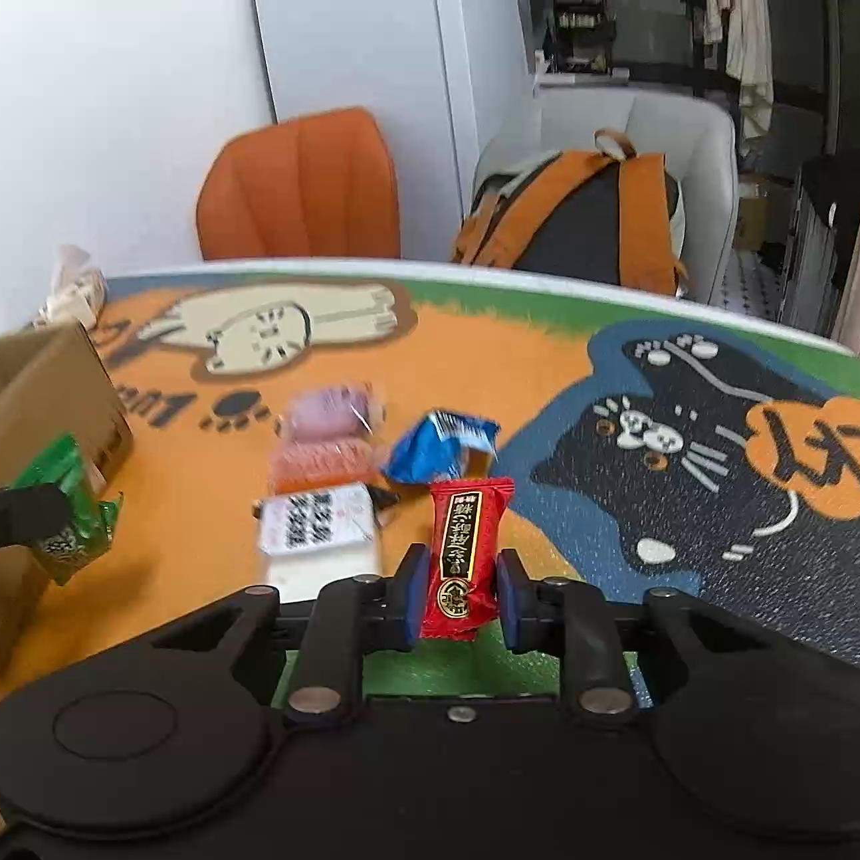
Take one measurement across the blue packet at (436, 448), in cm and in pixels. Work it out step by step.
Physical size ≈ 4.8 cm
Edge pixels: (392, 448), (495, 448)
Apparent size = 495 - 392 = 103 px
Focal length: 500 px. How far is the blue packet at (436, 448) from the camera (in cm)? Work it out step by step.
Distance from the camera = focal length * physical size / apparent size = 500 * 4.8 / 103 = 23.3 cm
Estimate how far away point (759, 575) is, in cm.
18.4
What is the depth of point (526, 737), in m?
0.051
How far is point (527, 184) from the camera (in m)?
0.682
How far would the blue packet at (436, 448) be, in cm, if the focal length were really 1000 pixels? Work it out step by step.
Distance from the camera = focal length * physical size / apparent size = 1000 * 4.8 / 103 = 46.6 cm
